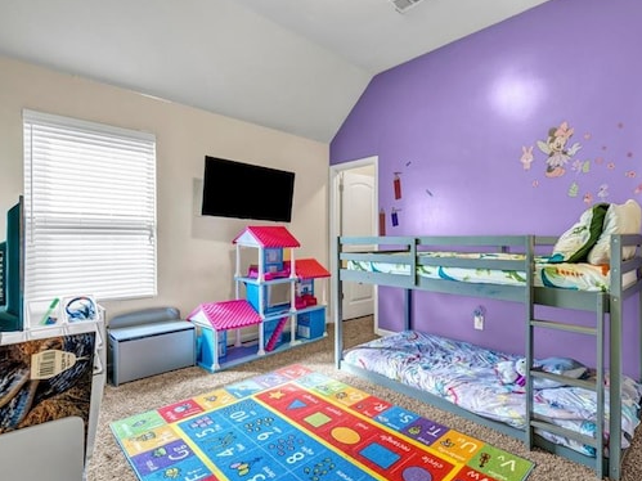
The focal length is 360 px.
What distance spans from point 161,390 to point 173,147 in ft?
6.70

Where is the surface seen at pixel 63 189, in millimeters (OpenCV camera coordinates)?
(-1907, -378, 2853)

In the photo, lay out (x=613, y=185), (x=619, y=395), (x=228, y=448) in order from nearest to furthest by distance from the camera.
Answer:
(x=619, y=395) < (x=228, y=448) < (x=613, y=185)

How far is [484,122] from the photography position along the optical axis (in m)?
3.06

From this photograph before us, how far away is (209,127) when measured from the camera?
3572mm

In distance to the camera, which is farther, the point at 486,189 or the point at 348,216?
the point at 348,216

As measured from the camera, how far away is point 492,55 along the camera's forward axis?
9.85ft

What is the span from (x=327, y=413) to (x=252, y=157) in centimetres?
266

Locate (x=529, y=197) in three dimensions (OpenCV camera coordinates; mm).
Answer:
(1671, -344, 2769)

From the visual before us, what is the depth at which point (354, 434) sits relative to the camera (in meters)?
1.97

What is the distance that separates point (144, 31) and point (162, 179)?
3.72 feet

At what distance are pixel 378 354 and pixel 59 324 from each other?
212 centimetres

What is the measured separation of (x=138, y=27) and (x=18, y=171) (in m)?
1.32

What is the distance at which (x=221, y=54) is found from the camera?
10.4ft

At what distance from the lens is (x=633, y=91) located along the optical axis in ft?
7.45

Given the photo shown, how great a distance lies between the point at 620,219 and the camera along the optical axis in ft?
5.86

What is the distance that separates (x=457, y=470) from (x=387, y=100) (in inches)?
134

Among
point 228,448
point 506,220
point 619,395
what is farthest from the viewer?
point 506,220

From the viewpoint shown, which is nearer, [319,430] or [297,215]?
[319,430]

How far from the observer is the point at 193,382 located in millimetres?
2758

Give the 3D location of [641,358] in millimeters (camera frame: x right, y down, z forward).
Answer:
(2139, 785, 2239)

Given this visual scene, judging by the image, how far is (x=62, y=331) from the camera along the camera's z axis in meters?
2.31
